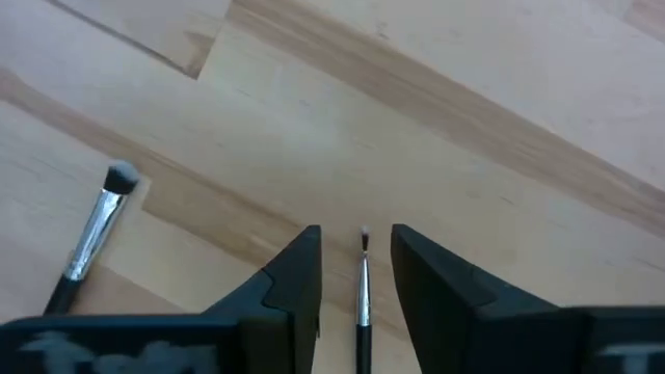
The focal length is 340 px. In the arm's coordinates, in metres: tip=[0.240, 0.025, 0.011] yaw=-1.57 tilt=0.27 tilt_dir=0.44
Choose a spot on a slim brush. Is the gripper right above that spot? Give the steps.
Slim brush: pixel (363, 286)
Where the gripper would land: (364, 223)
Gap right in the image: about 0.000 m
Gap up in the image: about -0.026 m
Image right, in the arm's axes = (cos(yaw), sin(yaw)) = (cos(-1.57), sin(-1.57)) = (0.001, -1.000)
Image up, in the arm's axes = (-sin(yaw), cos(yaw)) = (1.000, 0.001)
Move = gap right * image right + gap up * image up = 0.000 * (0.001, -1.000) + (-0.026) * (1.000, 0.001) = (-0.026, 0.000) m
New position = tip + move = (0.240, 0.025) + (-0.026, 0.000) = (0.214, 0.025) m
Distance to move = sqrt((-0.026)^2 + 0.000^2) = 0.026 m
Lined up (within 0.02 m)? 0.026 >= 0.02, so no
